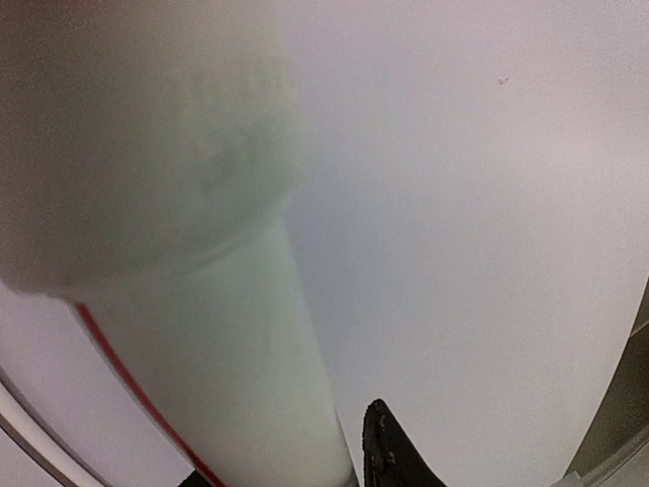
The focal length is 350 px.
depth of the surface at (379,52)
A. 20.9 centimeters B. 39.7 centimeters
A. 20.9 centimeters
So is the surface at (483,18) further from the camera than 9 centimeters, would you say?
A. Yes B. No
A. Yes
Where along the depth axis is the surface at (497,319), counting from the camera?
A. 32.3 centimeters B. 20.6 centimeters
A. 32.3 centimeters
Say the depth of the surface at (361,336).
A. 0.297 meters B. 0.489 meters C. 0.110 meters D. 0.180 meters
A. 0.297 meters
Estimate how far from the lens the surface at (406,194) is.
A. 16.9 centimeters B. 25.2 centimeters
B. 25.2 centimeters
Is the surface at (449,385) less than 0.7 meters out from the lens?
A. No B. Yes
B. Yes
